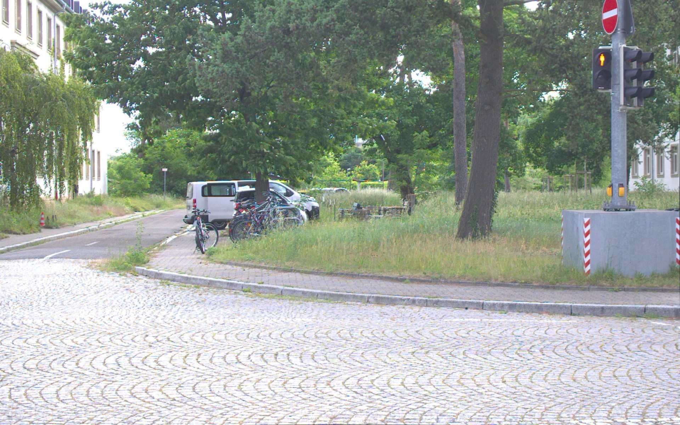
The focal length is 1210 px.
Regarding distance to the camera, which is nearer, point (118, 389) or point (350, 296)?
point (118, 389)

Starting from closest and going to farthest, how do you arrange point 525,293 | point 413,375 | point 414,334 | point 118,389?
point 118,389 → point 413,375 → point 414,334 → point 525,293

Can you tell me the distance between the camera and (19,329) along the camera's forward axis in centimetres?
1300

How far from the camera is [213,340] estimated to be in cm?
1202

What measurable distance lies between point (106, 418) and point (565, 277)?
419 inches

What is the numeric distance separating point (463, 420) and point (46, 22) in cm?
5971

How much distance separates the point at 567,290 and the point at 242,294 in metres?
4.78

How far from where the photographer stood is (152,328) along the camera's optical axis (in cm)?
1311

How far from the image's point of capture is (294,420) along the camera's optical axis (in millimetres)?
7907

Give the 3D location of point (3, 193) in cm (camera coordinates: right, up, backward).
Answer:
(-1292, 56, -4697)

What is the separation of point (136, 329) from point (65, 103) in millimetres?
35357

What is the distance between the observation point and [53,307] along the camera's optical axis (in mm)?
15729

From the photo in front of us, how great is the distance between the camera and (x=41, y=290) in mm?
18312

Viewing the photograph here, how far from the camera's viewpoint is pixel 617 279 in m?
17.2

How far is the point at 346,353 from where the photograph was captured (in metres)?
11.0

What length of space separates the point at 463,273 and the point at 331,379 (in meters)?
9.20

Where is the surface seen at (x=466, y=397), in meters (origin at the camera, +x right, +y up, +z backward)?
(0.93, -1.37, -8.81)

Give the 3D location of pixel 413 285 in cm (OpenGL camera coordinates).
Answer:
(115, -116, -1839)

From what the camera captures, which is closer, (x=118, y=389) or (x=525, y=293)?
(x=118, y=389)

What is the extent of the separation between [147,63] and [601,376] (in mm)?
29370

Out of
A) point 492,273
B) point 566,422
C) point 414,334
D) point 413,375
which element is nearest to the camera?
point 566,422

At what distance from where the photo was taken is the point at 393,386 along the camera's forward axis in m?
9.11

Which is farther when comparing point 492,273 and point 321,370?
point 492,273
